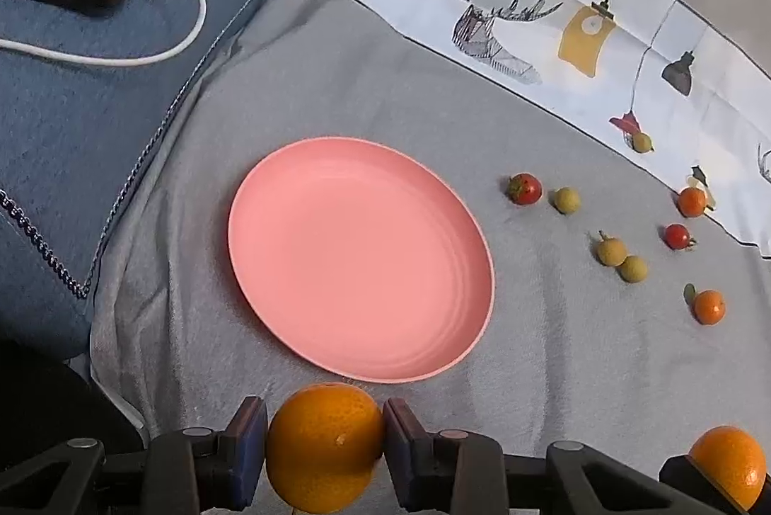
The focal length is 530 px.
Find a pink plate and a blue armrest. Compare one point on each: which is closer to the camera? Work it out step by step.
Pink plate: at (359, 258), depth ≈ 38.5 cm
Blue armrest: at (6, 161), depth ≈ 19.7 cm
Comparison: 19.7 < 38.5
Closer to the camera: blue armrest
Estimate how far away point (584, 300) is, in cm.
43.9
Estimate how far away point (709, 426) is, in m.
0.41
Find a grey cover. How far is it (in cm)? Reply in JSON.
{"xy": [598, 360], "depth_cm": 41.0}
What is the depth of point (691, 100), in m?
0.63
